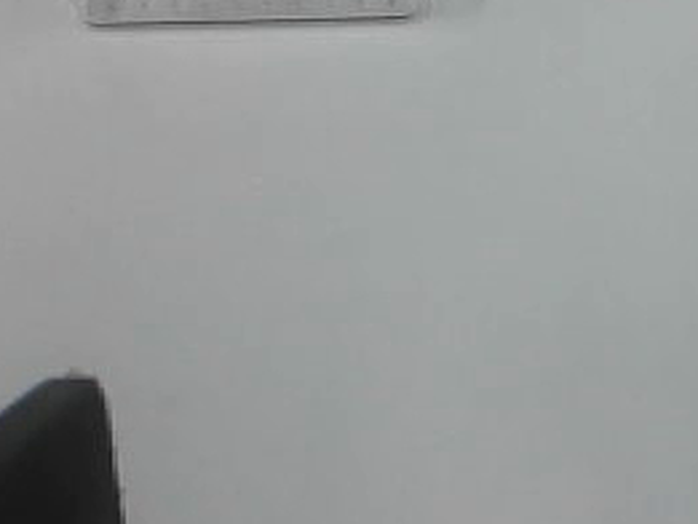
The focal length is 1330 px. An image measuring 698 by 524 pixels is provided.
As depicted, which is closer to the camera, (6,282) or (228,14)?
(6,282)

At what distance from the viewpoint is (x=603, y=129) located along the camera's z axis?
17.14 inches

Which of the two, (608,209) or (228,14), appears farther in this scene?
(228,14)

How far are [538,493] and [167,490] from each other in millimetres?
100

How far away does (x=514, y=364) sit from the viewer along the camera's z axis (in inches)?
15.39

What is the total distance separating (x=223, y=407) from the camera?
39.2cm

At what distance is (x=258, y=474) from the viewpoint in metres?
0.380

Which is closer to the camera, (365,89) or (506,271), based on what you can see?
(506,271)

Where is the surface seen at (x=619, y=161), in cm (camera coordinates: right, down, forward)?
(8.7, -3.2, 42.7)

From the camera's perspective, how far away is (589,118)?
438mm

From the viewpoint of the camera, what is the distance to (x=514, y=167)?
0.429 metres

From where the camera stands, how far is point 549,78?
449 mm

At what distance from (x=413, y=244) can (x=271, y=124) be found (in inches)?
2.69

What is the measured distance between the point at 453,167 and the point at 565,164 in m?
0.037

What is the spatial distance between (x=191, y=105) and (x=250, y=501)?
14.3 centimetres

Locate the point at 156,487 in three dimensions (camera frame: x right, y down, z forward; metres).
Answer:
(-0.051, 0.060, 0.381)

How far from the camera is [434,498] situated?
0.371 meters

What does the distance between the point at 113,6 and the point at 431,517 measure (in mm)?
212

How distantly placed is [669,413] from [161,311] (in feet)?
0.498

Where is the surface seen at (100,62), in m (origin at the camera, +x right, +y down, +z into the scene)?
(-0.085, -0.069, 0.468)

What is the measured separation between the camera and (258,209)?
429mm
